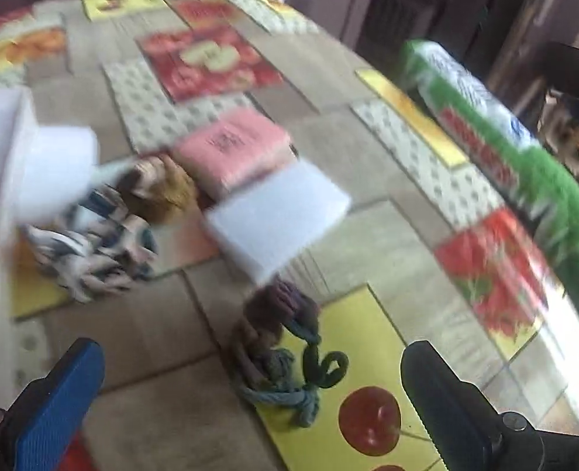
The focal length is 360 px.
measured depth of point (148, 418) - 15 cm
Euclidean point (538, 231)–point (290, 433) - 46 cm
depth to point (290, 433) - 16 cm
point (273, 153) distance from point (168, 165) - 7 cm
